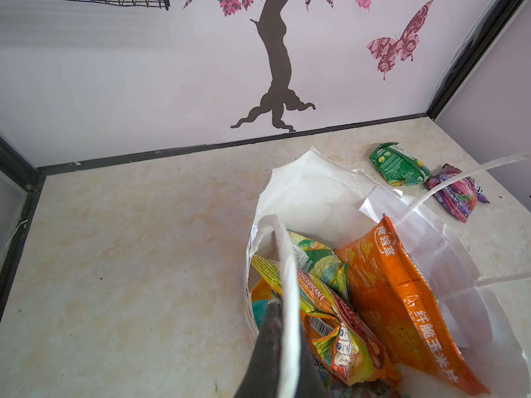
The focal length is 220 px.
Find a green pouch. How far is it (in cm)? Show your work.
Pixel: (402, 169)
Endpoints: (386, 179), (410, 154)
Apparent size = sqrt((410 - 386)^2 + (179 - 154)^2) = 35 px
Real size ≈ 9.1 cm
Depth = focal length * real size / apparent size = 220 * 9.1 / 35 = 57.2 cm
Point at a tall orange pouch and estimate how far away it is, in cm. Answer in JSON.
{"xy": [391, 293], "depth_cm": 21.0}
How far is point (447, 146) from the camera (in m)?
0.70
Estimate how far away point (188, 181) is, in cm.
51.3
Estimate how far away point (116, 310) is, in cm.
35.7
